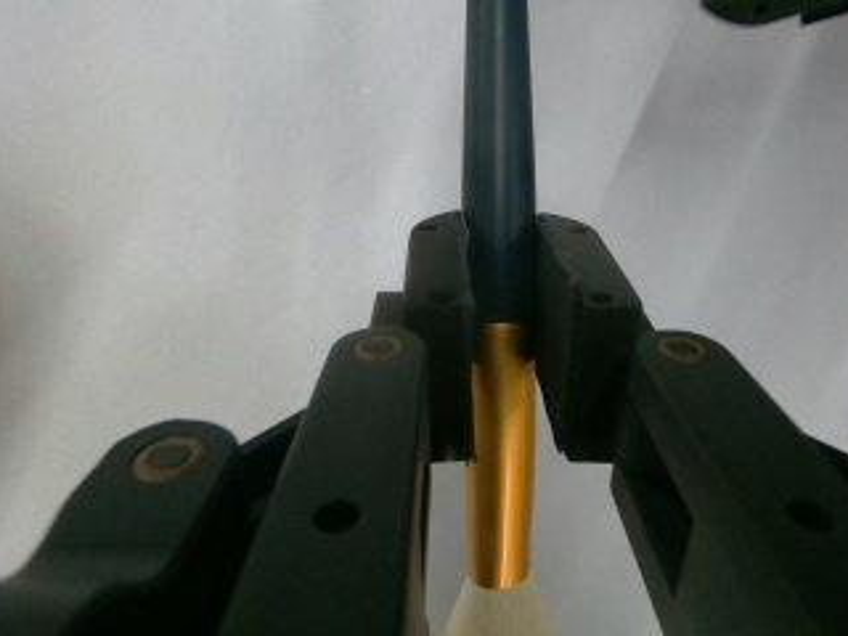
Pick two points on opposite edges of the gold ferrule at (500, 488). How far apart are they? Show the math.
Real size: about 5.1 cm
Edges: (500, 324), (500, 586)
Size in the image = 586 - 324 = 262 px
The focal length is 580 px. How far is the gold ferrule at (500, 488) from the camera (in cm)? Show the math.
Depth = focal length * real size / size in the image = 580 * 5.1 / 262 = 11.3 cm
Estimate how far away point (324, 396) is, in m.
0.071
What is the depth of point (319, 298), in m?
0.168
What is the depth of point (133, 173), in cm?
15.8
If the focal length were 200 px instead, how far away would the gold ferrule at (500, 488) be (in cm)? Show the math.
Depth = focal length * real size / size in the image = 200 * 5.1 / 262 = 3.9 cm
